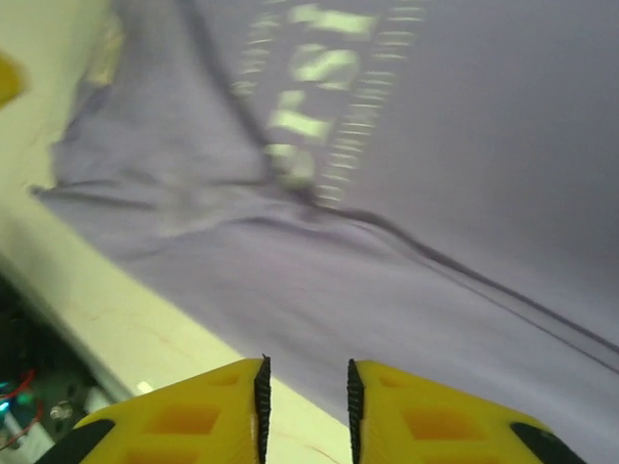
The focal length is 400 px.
nearer of the bare desk at pixel (91, 276) and the surface at (404, 216) - the surface at (404, 216)
depth reading for the surface at (171, 306) - 27.1 cm
the surface at (233, 56) farther than the surface at (493, 199) by - 7.6 cm
distance camera to the surface at (104, 364) - 30.5 cm
the surface at (506, 108) distance from lens - 17.7 cm
est. distance the bare desk at pixel (91, 276) to the surface at (506, 108) - 30.9 cm
camera range to the surface at (107, 245) - 30.6 cm
range the surface at (104, 364) to the surface at (404, 216) - 25.6 cm
